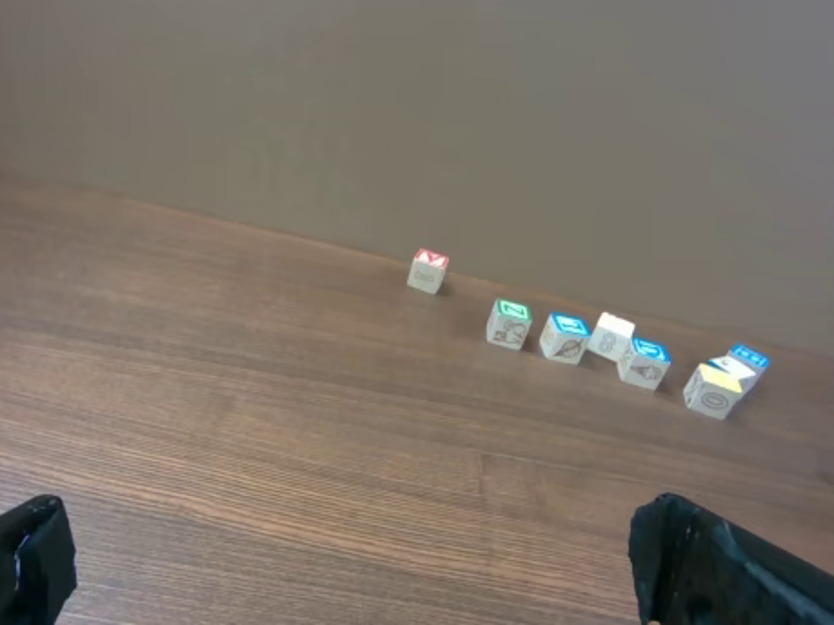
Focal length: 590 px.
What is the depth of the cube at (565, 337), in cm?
48.5
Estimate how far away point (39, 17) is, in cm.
54.5
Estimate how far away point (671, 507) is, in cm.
8.8
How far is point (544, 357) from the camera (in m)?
0.512
